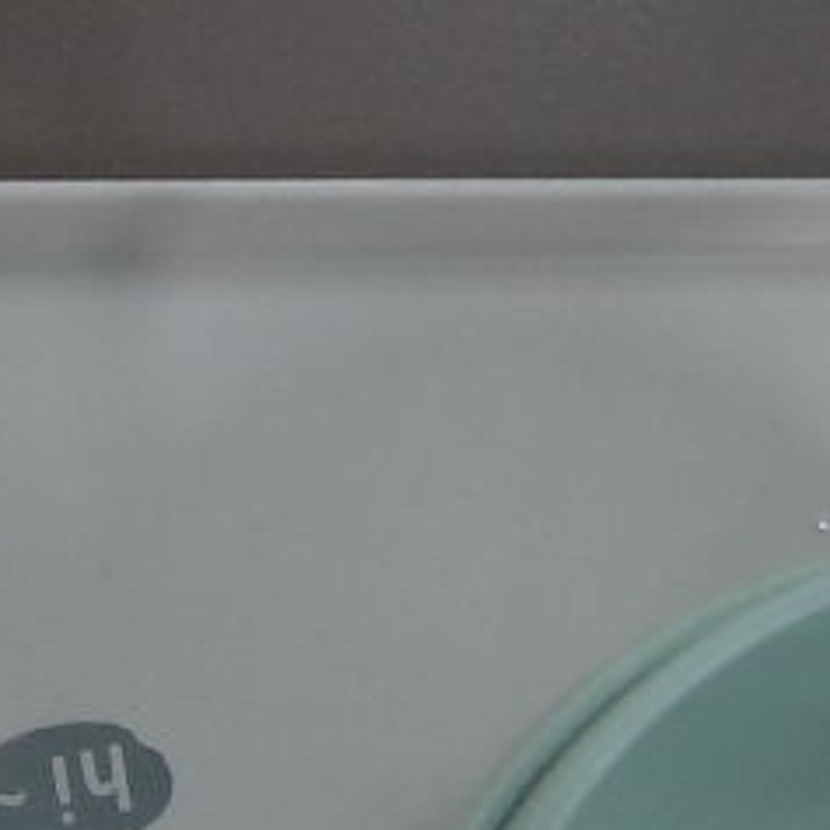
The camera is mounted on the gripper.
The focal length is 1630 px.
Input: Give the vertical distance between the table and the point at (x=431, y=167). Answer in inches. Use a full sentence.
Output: The point at (x=431, y=167) is 0.0 inches above the table.
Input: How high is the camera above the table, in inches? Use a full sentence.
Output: The lens's height over the table is 8.8 inches.
